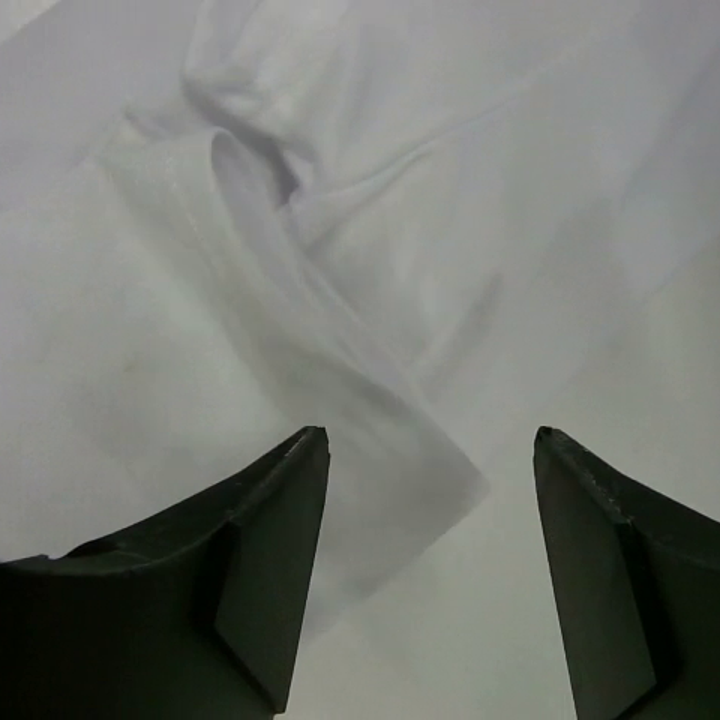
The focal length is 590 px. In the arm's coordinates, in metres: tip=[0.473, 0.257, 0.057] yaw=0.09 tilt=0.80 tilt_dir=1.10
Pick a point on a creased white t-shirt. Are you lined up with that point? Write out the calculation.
Creased white t-shirt: at (329, 225)
Spot straight below the gripper: (359, 396)
Offset right in the image: about -0.007 m
Offset up in the image: about 0.054 m
Image right, in the arm's axes = (cos(yaw), sin(yaw)) = (cos(0.09), sin(0.09)) = (0.996, 0.090)
Image up, in the arm's axes = (-sin(yaw), cos(yaw)) = (-0.090, 0.996)
Move = offset right * image right + offset up * image up = -0.007 * (0.996, 0.090) + 0.054 * (-0.090, 0.996) = (-0.012, 0.053) m
Target = tip + move = (0.473, 0.257) + (-0.012, 0.053) = (0.461, 0.310) m
Distance to move = sqrt((-0.012)^2 + 0.053^2) = 0.054 m
Lined up (within 0.02 m)? 0.054 >= 0.02, so no
